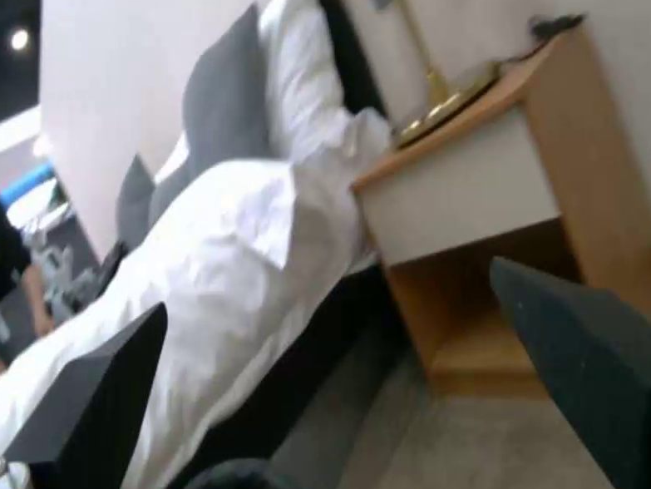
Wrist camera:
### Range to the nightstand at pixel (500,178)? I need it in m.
0.656 m

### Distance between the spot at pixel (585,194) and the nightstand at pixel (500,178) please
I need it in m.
0.140 m

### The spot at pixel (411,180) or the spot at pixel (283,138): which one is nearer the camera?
the spot at pixel (411,180)

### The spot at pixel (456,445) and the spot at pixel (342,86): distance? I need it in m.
0.707 m

